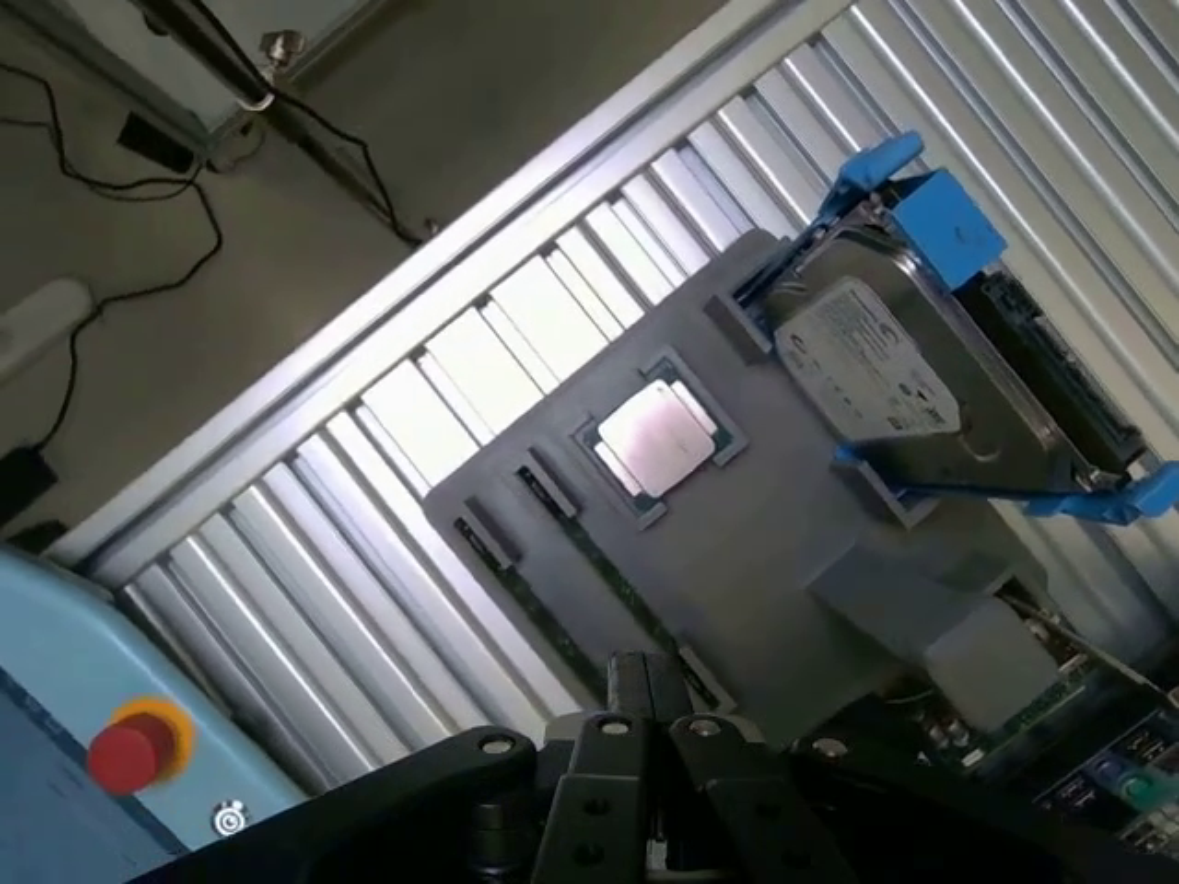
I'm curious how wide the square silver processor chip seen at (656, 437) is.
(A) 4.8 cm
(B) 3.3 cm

A

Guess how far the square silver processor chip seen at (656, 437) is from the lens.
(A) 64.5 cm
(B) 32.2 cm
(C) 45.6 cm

B

